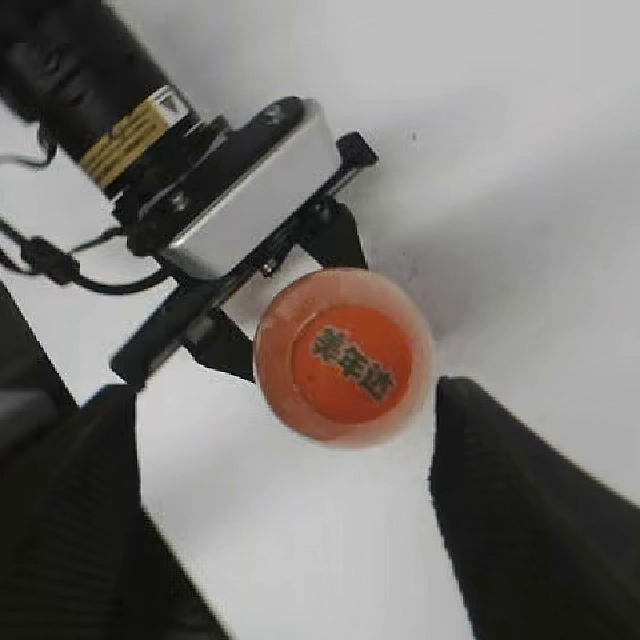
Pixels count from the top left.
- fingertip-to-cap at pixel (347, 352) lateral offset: right by 1.5 cm
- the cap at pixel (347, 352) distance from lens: 16.1 cm
